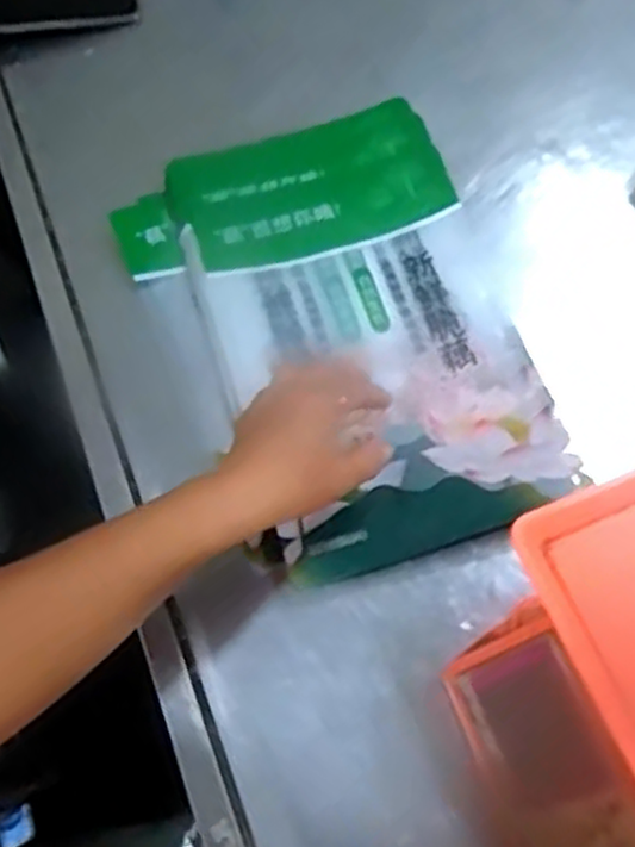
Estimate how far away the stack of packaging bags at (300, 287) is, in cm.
60.9
